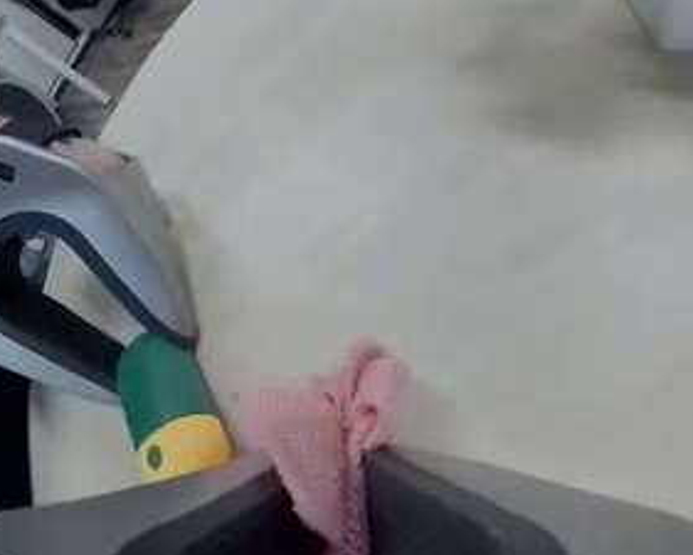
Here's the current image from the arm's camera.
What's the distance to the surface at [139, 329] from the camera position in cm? About 19.7 cm.
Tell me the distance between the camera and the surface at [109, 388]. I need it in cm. About 15.9 cm.
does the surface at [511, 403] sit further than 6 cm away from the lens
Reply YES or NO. YES.
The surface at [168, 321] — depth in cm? About 15.4 cm.
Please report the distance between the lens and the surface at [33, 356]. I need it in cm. About 14.0 cm.
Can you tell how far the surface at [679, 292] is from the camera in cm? About 10.1 cm.
